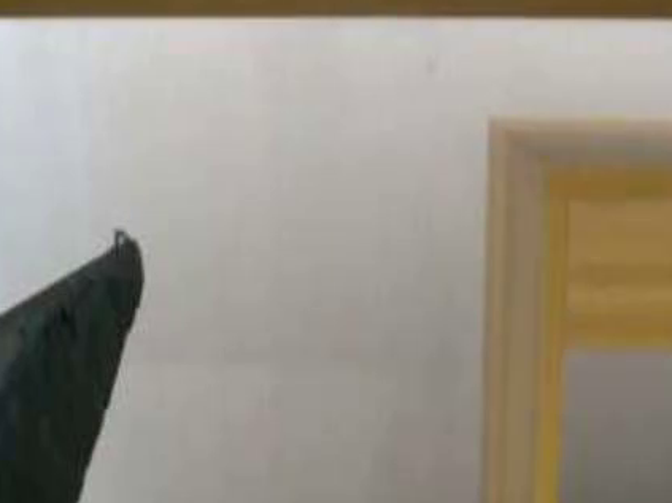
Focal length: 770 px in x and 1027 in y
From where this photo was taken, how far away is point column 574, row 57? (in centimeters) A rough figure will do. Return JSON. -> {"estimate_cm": 89}
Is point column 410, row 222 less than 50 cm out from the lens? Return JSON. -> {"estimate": false}
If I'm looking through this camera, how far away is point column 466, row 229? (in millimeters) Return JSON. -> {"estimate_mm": 955}
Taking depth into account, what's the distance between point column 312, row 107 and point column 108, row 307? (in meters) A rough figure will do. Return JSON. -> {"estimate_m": 0.85}
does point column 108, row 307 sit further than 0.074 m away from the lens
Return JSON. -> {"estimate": true}
